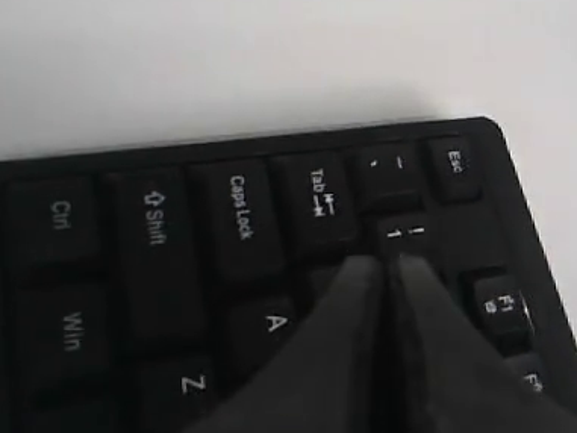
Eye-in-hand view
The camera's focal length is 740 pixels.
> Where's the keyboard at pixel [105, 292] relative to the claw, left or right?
left
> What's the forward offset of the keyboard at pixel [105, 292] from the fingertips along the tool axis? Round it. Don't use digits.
three centimetres
